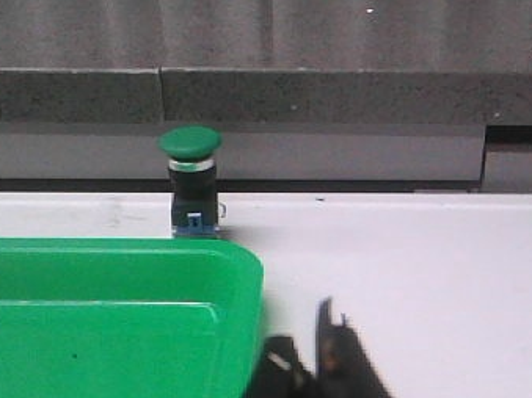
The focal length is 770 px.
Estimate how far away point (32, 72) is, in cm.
52.2
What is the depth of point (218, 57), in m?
0.55
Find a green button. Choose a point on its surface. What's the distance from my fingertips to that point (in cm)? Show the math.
Where the fingertips would meet: pixel (318, 392), depth: about 11.7 cm
Green button: pixel (189, 143), depth: about 46.0 cm
Forward = object depth - fingertip depth = 46.0 - 11.7 = 34.3 cm
Right of the fingertips: about -6.8 cm
Down from the fingertips: about -5.4 cm
Straight-line distance = sqrt(forward^2 + right^2 + down^2) = sqrt(34.3^2 + (-6.8)^2 + (-5.4)^2) = 35.4 cm
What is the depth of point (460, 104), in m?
0.53
